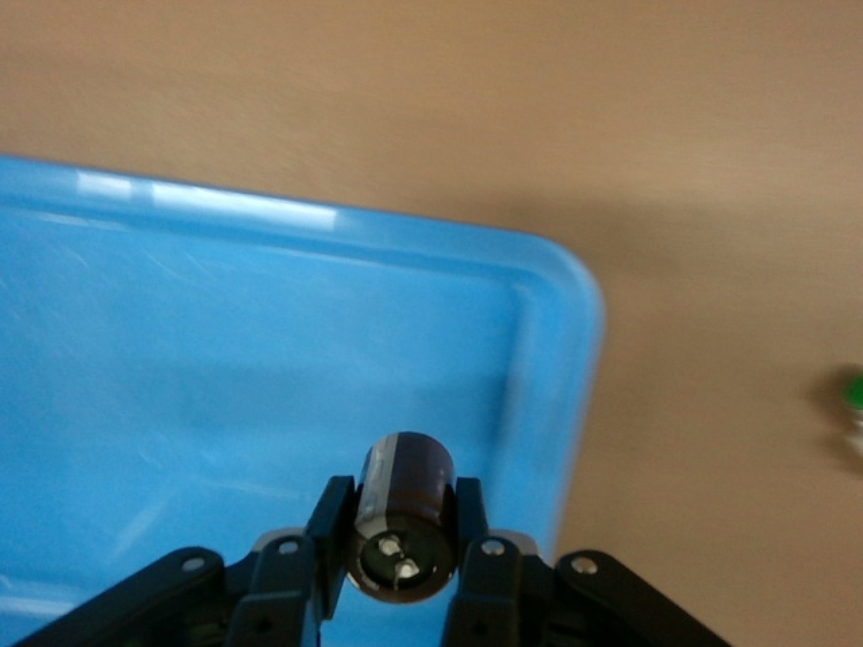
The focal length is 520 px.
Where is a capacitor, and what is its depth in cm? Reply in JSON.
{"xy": [402, 542], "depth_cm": 13.2}
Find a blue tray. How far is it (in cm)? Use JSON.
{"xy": [211, 347], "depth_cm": 24.8}
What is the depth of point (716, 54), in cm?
22.1
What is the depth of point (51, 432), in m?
0.257
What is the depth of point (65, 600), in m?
0.281
